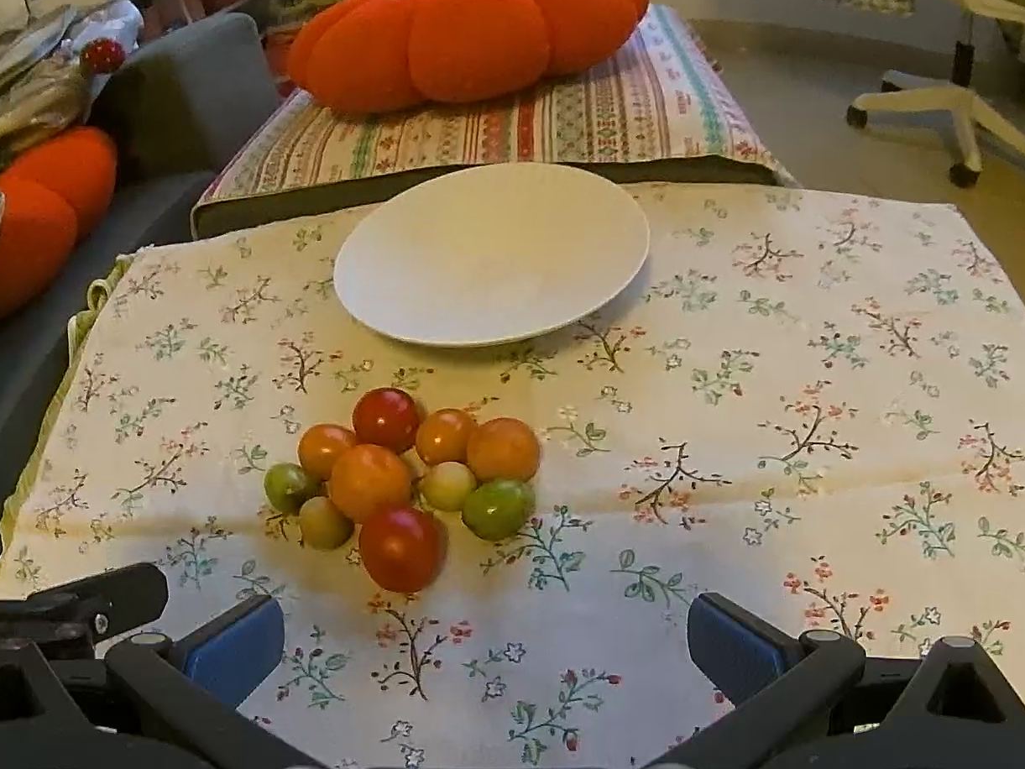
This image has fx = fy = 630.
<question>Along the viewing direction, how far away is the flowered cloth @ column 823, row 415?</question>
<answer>31.7cm.</answer>
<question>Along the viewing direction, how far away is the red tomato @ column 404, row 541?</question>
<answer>28.7cm.</answer>
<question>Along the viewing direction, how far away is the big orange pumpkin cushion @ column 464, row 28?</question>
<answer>42.7cm.</answer>
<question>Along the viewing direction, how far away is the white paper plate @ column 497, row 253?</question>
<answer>44.0cm.</answer>
